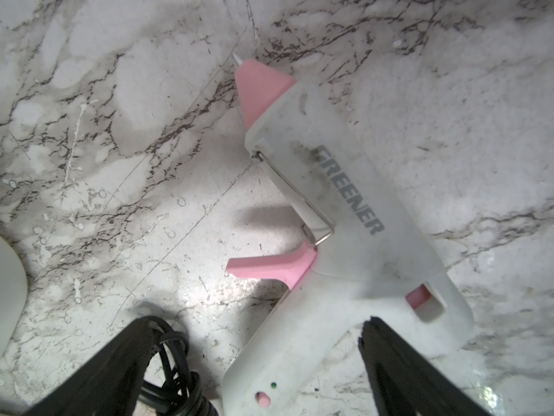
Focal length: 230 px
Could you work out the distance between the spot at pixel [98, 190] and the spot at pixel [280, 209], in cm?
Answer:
roughly 12.1 cm
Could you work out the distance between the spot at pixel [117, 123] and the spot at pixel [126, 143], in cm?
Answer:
roughly 1.2 cm
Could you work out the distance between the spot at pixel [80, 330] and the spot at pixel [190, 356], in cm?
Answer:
roughly 8.8 cm
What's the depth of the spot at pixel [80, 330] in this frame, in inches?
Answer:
roughly 6.6 in
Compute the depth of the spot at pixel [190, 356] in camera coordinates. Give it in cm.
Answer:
roughly 17.3 cm
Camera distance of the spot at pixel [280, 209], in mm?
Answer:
roughly 146 mm
